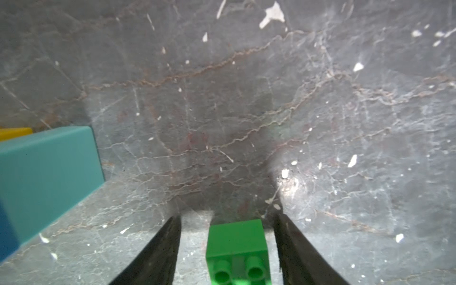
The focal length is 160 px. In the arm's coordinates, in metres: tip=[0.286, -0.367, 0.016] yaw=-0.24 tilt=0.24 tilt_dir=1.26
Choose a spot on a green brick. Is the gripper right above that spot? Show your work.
Green brick: at (236, 243)
Going straight down, the gripper lands at: (227, 226)
Offset right in the image ≈ 0.005 m
Offset up in the image ≈ 0.002 m
Image right, in the arm's axes = (cos(yaw), sin(yaw)) = (cos(-0.24), sin(-0.24)) = (0.971, -0.238)
Image up, in the arm's axes = (-sin(yaw), cos(yaw)) = (0.238, 0.971)
Move = offset right × image right + offset up × image up = 0.005 × (0.971, -0.238) + 0.002 × (0.238, 0.971) = (0.005, 0.001) m
Goal = tip + move = (0.286, -0.367) + (0.005, 0.001) = (0.291, -0.366) m
Length of the move = √(0.005² + 0.001²) = 0.005 m
Lined up (within 0.02 m)? 0.005 < 0.02, so yes
